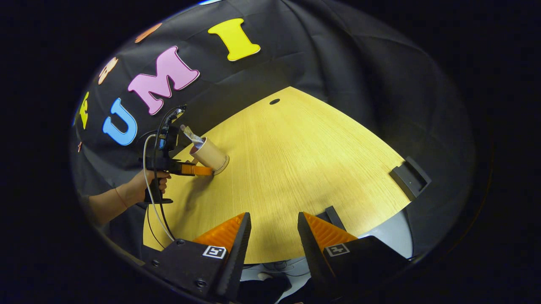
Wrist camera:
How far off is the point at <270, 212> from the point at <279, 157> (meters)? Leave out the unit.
0.149

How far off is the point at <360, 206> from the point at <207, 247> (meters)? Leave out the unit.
0.203

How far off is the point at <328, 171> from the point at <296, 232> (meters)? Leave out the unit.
0.133

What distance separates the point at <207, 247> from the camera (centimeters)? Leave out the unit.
6.5

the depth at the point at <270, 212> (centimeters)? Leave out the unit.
23.1

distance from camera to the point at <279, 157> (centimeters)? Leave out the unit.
32.3

